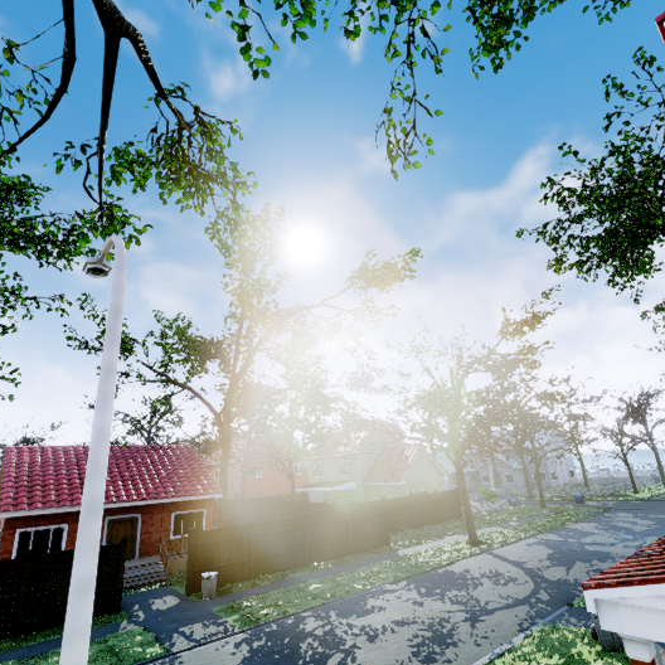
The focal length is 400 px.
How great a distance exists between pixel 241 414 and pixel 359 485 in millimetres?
14495

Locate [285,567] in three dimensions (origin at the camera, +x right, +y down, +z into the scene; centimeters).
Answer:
(-231, 1171, 1987)

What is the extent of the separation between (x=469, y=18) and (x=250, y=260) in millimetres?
21635

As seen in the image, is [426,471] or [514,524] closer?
[514,524]

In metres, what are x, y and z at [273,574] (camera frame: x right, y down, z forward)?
(-2.76, 11.58, 19.06)

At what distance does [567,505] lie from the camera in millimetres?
40009

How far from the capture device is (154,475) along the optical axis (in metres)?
24.3

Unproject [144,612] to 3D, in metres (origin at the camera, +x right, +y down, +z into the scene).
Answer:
(-7.08, 10.60, 15.21)

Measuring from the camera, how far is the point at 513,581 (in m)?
16.2

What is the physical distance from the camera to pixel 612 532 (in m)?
24.8

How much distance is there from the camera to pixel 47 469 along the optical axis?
72.7 ft

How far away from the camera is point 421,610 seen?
44.8 ft

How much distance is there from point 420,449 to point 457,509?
6448 millimetres

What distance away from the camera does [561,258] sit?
32.2m

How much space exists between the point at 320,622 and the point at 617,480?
68178 mm

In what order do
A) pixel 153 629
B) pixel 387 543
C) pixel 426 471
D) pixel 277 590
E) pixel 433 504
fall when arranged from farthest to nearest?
1. pixel 426 471
2. pixel 433 504
3. pixel 387 543
4. pixel 277 590
5. pixel 153 629

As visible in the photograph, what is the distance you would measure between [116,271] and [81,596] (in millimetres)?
3928

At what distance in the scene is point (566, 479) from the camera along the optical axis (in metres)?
62.5

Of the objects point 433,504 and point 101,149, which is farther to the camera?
point 433,504

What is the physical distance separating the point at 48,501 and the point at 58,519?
1.07 meters

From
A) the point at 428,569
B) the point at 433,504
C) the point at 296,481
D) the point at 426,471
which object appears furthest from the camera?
the point at 296,481

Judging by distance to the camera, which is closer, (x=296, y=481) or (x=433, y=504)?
(x=433, y=504)

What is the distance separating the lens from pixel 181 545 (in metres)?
21.3
